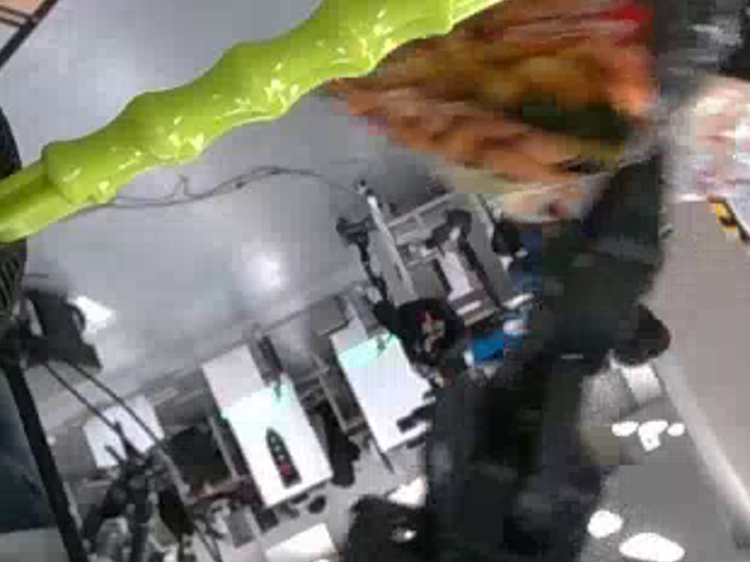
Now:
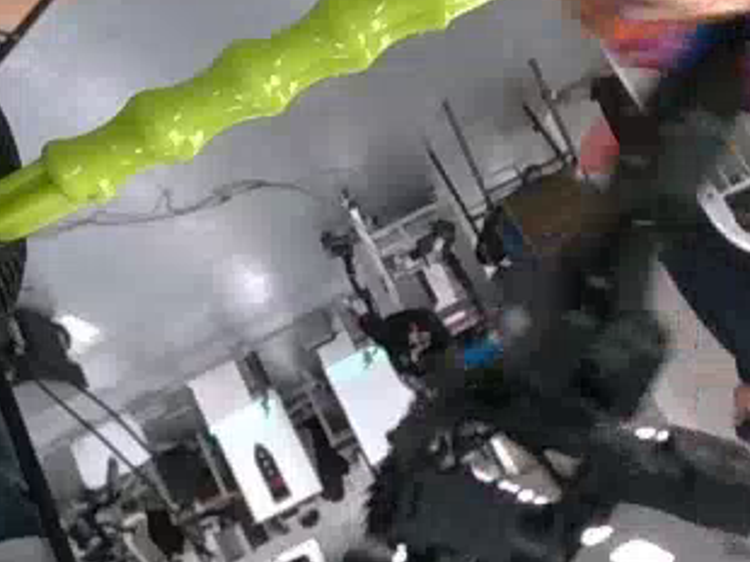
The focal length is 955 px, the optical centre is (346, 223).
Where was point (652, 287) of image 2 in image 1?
moved
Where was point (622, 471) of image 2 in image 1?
moved
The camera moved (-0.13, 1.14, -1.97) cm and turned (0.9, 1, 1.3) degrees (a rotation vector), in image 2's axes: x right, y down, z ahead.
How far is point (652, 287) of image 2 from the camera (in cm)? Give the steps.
Match in image 1: it moved, so can't triangulate
Estimated depth ≈ 38.2 cm
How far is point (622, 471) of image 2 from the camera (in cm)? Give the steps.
Match in image 1: it moved, so can't triangulate
Estimated depth ≈ 40.8 cm
